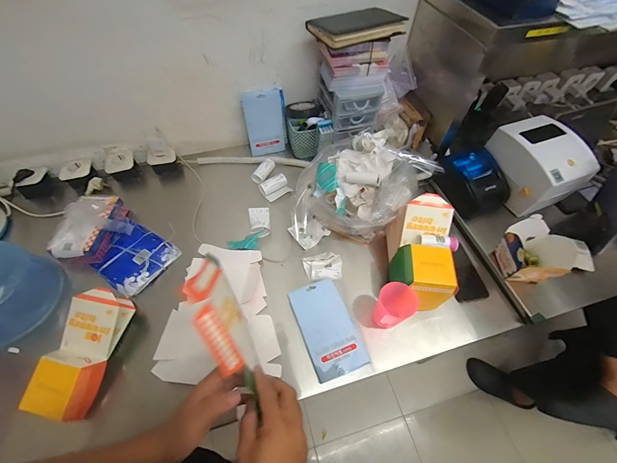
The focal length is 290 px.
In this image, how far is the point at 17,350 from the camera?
623mm

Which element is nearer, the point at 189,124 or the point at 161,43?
the point at 161,43

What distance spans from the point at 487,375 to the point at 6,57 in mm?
1970

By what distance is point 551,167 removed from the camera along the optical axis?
0.72 metres

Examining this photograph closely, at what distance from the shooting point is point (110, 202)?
0.77 metres

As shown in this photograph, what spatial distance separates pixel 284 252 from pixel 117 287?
40.7 cm

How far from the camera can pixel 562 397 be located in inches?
34.09

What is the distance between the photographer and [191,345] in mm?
625

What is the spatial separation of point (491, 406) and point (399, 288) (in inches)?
48.65

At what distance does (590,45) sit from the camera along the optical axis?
1416 millimetres

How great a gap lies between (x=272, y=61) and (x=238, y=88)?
12.7 cm

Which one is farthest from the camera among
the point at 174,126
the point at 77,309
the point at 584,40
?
the point at 584,40

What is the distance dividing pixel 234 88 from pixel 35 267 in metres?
0.69

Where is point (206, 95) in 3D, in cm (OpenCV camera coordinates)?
(-30.4, -40.5, 85.9)

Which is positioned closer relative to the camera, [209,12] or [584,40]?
[209,12]

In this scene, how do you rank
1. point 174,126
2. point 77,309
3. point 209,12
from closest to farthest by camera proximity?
1. point 77,309
2. point 209,12
3. point 174,126

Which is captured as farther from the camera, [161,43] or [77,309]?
[161,43]

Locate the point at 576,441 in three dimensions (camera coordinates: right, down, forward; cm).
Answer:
(111.8, 87.5, 120.2)

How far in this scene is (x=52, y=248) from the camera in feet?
2.31

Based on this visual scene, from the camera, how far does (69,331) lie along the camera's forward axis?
0.59m

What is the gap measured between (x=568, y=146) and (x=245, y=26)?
0.89 m

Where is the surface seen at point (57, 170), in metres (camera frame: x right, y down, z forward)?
(-0.765, -0.185, 0.873)

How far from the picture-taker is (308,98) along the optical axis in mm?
947
